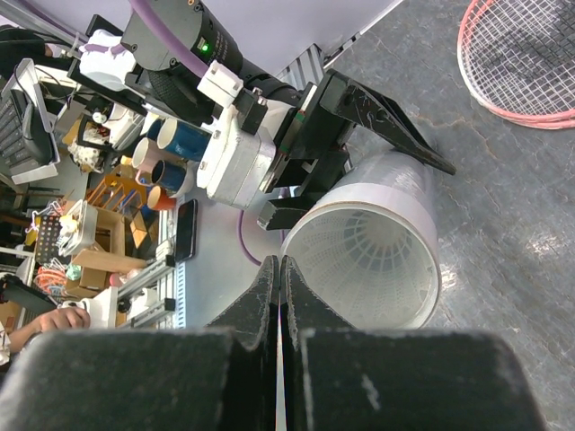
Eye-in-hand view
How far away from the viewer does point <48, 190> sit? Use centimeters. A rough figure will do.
427cm
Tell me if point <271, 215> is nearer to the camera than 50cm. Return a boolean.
true
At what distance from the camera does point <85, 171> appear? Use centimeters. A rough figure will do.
423cm
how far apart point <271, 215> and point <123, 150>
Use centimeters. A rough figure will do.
140cm
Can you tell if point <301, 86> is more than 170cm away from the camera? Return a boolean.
false
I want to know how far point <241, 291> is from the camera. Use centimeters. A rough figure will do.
67cm
